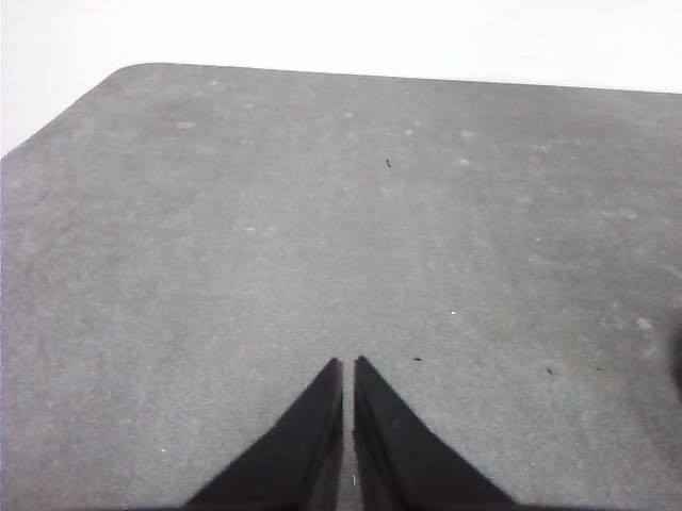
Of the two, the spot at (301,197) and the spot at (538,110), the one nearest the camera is the spot at (301,197).
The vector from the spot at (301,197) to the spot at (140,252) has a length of 13.4 centimeters.
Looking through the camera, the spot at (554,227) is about 39.0 centimeters away.
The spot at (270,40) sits 65.4 centimeters from the camera.
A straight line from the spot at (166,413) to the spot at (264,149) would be 30.0 centimeters long.
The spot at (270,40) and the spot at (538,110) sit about 36.3 centimeters from each other.
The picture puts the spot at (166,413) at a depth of 23.1 centimeters.
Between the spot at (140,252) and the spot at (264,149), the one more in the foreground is the spot at (140,252).
